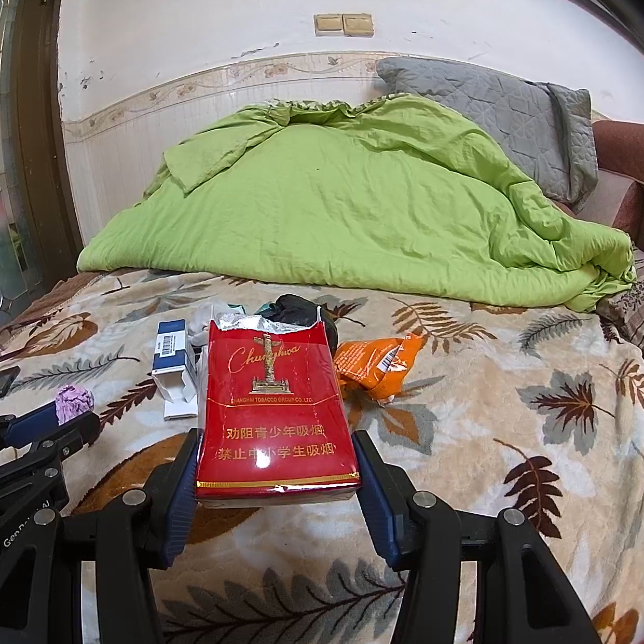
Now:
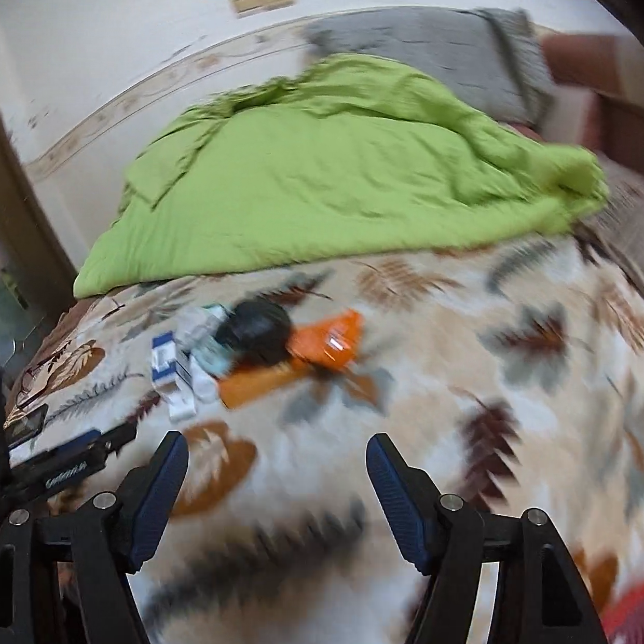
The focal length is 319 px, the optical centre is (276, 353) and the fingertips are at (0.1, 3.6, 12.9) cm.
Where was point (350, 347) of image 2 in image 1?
[403, 372]
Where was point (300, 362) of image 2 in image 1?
[340, 379]
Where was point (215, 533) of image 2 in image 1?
[211, 574]
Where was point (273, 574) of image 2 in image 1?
[287, 627]
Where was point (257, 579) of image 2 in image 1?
[266, 631]
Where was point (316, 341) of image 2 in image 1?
[365, 358]
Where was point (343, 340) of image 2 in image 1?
[397, 362]
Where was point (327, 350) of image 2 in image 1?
[375, 370]
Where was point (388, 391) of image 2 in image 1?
[431, 430]
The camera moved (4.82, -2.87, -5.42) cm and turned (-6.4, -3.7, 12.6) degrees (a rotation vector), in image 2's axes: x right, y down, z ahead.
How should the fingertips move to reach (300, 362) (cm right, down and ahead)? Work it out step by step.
Match in image 1: (340, 379)
Lens distortion: small
With the camera's turn undone = (340, 379) rotated by (6.4, 3.7, -12.6) degrees = (362, 327)
Parallax in x = 362 - 300 = 62 px
Pixels from centre = 362 - 276 = 86 px
Depth = (focal length * move right - pixels from centre * move ahead) / parallax = (319 * 4.82 - 86 * (-5.42)) / 62 = (1537.58 - (-466.12)) / 62 = 2003.7 / 62 = 32.3 cm
Right of the camera = (x - centre x) * depth / focal length = (300 - 276) * 32.3 / 319 = 2.4 cm
Down from the camera = (y - centre y) * depth / focal length = (362 - 353) * 32.3 / 319 = 0.9 cm
Offset = (right, down, depth) - fingertips = (2.4, 0.9, 32.3) - (0.1, 3.6, 12.9) = (2.3, -2.7, 19.4) cm
If I closed now, would that point be between the fingertips? no
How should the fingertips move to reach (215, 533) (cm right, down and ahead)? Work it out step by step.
Match in image 1: (211, 574)
Lens distortion: too large to triangulate
Estimated depth ≈ 22.8 cm
Right of the camera ≈ -5.0 cm
Down from the camera ≈ 14.8 cm
Offset = (right, down, depth) - fingertips = (-5.0, 14.8, 22.8) - (0.1, 3.6, 12.9) = (-5.1, 11.2, 9.9) cm
If I closed now, would that point be between the fingertips? no
